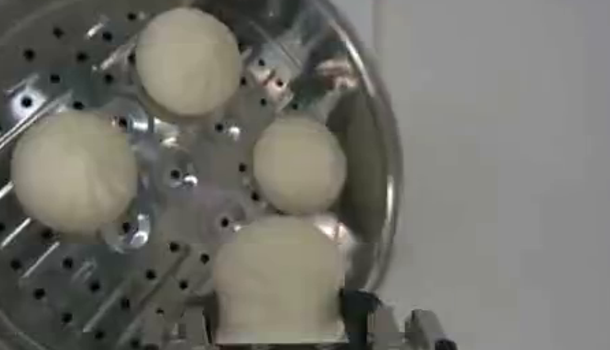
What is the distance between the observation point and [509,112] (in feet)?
1.638

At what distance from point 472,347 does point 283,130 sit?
0.286 metres

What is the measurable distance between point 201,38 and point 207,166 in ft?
0.293

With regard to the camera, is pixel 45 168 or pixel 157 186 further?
pixel 157 186

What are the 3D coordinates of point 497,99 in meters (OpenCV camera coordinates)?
(0.203, -0.080, 0.501)

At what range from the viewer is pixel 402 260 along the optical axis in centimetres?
50.7

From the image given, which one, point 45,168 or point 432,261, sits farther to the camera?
point 432,261

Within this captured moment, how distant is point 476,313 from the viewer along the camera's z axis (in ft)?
1.473

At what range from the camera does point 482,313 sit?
0.448m

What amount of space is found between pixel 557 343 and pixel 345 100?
1.092ft

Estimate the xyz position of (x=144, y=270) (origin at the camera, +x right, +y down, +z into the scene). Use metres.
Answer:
(-0.109, 0.064, 0.289)

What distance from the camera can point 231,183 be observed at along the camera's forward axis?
0.332 m

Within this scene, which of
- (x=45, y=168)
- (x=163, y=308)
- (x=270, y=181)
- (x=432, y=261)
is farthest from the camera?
(x=432, y=261)

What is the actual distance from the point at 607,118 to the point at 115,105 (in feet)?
1.689

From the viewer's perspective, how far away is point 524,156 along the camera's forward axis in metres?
0.491

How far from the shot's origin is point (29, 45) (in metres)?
0.282

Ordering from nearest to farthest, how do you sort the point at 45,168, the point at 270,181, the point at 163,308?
the point at 45,168, the point at 163,308, the point at 270,181

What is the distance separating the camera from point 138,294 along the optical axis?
28.4 cm

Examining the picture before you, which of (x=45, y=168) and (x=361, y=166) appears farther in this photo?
(x=361, y=166)

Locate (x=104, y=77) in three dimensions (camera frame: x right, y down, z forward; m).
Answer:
(-0.141, -0.069, 0.303)

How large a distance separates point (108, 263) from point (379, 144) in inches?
8.13

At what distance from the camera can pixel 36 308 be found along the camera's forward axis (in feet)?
0.829

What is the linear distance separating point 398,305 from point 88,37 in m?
0.396
